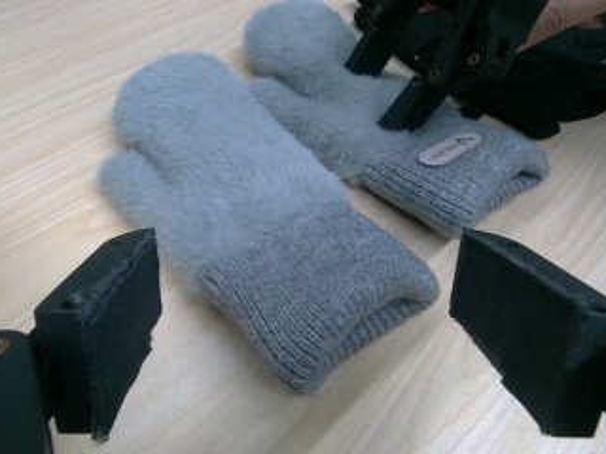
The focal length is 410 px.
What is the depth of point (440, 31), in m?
0.326
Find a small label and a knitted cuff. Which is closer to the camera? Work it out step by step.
Small label: at (455, 146), depth ≈ 21.7 cm
Knitted cuff: at (328, 282), depth ≈ 16.2 cm
Compare the depths: 16.2 < 21.7
Closer to the camera: knitted cuff
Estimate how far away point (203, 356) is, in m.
0.175
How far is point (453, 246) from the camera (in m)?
0.211
